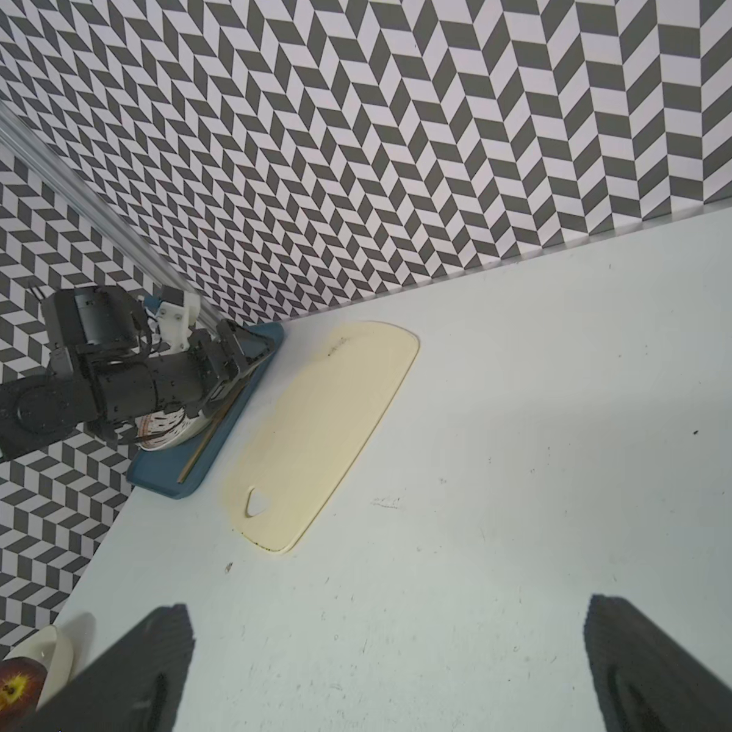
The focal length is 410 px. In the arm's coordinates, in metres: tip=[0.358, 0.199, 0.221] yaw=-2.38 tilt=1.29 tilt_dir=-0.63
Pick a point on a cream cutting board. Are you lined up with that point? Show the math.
Cream cutting board: pixel (318, 437)
Spot straight below the gripper: (555, 726)
Error right in the image ≈ -0.165 m
Error up in the image ≈ 0.240 m
Image right, in the arm's axes = (cos(yaw), sin(yaw)) = (cos(-2.38), sin(-2.38)) = (-0.724, -0.690)
Image up, in the arm's axes = (-sin(yaw), cos(yaw)) = (0.690, -0.724)
Move = error right × image right + error up × image up = -0.165 × (-0.724, -0.690) + 0.240 × (0.690, -0.724) = (0.285, -0.060) m
Target = tip + move = (0.358, 0.199) + (0.285, -0.060) = (0.643, 0.139) m
Distance to move = √(0.285² + (-0.060)²) = 0.291 m
Lined up (within 0.02 m)? 0.291 ≥ 0.02, so no
